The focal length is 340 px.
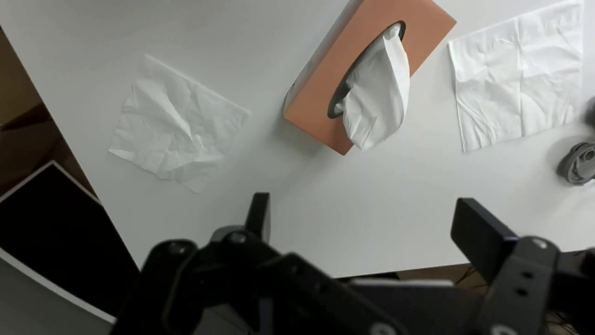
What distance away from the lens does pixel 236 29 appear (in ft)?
1.859

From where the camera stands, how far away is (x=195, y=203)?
744 millimetres

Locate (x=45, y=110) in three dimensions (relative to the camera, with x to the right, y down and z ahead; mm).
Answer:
(-841, -195, 1135)

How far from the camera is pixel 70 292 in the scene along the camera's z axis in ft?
3.972

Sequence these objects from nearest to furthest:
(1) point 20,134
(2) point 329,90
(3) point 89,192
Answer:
(2) point 329,90, (1) point 20,134, (3) point 89,192

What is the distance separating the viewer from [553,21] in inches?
21.58

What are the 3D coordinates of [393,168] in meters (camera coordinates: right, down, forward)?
(0.191, -0.003, 0.687)

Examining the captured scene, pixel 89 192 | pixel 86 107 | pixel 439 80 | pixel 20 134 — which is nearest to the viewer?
pixel 439 80

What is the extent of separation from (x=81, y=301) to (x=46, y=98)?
90.6 cm

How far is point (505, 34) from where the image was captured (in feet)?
1.836

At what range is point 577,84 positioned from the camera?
23.40 inches

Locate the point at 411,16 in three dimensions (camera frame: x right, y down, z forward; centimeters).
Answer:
(14.4, -19.5, 43.5)

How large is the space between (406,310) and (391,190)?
648mm

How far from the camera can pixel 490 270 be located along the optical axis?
0.431 feet

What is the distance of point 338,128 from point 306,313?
44.8 cm

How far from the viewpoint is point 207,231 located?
2.572ft

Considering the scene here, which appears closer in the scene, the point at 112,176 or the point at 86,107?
the point at 86,107

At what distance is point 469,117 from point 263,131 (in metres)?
0.383

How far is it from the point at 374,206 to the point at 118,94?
21.66 inches

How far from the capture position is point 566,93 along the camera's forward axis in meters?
0.601

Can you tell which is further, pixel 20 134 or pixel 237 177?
pixel 20 134

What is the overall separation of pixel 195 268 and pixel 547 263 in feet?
0.351
